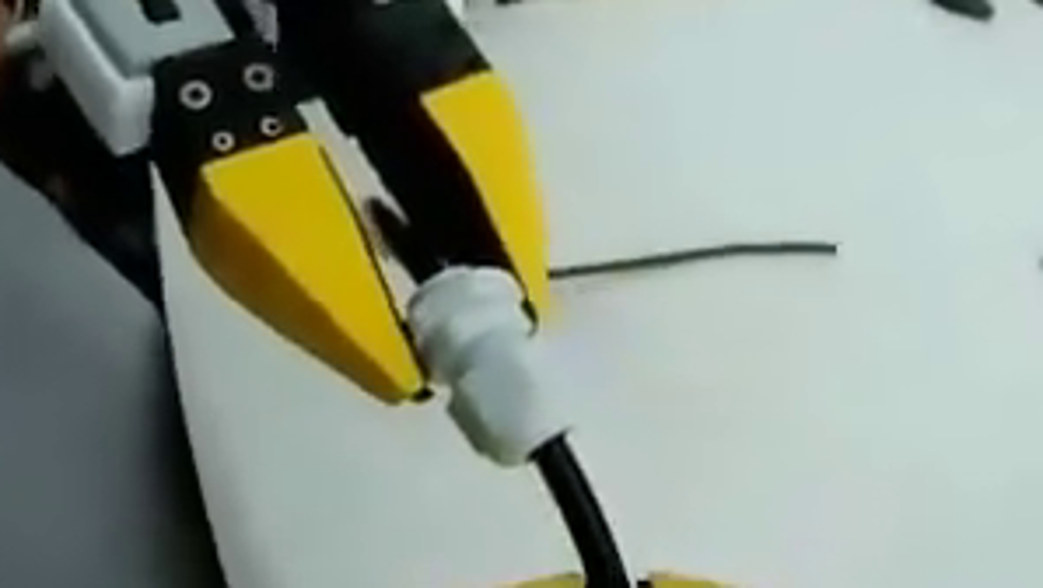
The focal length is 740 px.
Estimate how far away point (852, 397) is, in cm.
38.1
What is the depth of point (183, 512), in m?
0.288
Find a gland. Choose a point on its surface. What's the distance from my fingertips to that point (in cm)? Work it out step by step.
Where the fingertips would meet: pixel (613, 557), depth ≈ 12.5 cm
Gland: pixel (481, 358), depth ≈ 11.5 cm
Ahead = object depth − fingertip depth = 11.5 − 12.5 = -1.0 cm
Right of the fingertips ≈ -2.1 cm
Down from the fingertips ≈ -4.0 cm
Total distance = √(ahead² + right² + down²) = √((-1.0)² + (-2.1)² + (-4.0)²) = 4.6 cm
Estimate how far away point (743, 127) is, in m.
0.573
